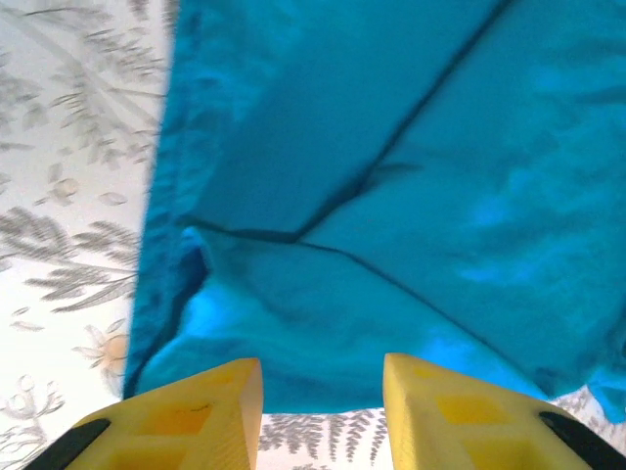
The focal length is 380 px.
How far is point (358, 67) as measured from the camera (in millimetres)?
217

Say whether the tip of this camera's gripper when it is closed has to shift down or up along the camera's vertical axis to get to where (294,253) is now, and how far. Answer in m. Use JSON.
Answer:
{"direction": "up", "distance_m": 0.026}

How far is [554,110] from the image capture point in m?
0.321

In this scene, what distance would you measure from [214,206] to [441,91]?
0.551ft

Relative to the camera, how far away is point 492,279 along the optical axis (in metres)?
0.280

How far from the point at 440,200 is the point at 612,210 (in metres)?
0.261

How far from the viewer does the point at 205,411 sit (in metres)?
0.070

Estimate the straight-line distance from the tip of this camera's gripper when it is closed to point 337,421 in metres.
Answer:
0.139

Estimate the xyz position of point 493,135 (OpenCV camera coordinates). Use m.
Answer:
(0.128, -0.072, 0.274)

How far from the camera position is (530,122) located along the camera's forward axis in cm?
30.2

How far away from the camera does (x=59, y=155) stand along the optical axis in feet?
0.475

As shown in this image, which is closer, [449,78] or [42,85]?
[42,85]

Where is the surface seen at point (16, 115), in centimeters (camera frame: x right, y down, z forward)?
(-11.0, -4.4, 13.8)

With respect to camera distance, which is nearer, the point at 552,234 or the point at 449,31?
the point at 449,31

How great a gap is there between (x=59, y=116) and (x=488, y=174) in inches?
10.05

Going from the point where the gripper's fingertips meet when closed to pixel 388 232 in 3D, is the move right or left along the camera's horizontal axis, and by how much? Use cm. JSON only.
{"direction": "right", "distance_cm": 4.1}

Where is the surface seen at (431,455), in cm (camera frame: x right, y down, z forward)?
(1.7, 3.3, 5.7)

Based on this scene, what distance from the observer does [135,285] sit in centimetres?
15.9

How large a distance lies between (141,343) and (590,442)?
0.154 meters

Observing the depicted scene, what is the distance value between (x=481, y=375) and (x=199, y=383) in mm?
241

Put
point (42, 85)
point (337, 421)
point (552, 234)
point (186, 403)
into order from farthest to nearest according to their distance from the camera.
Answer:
point (552, 234), point (337, 421), point (42, 85), point (186, 403)

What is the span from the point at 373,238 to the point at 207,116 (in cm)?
11.0

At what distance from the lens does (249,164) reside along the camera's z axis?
0.184m

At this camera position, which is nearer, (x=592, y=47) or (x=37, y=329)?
(x=37, y=329)

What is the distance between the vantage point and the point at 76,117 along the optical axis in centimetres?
14.8

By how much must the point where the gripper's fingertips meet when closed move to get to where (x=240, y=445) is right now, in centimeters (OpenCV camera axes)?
(-1.6, 0.5, -2.2)

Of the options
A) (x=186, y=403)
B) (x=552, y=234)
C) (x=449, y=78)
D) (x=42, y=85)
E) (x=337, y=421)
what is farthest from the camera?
(x=552, y=234)
